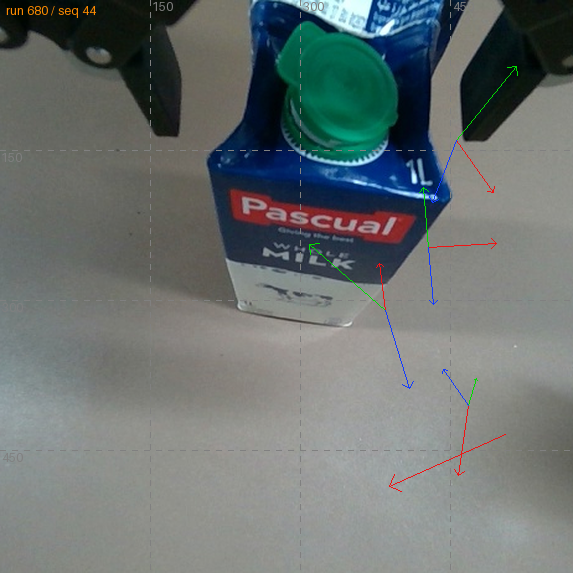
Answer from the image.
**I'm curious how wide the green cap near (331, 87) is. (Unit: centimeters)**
3

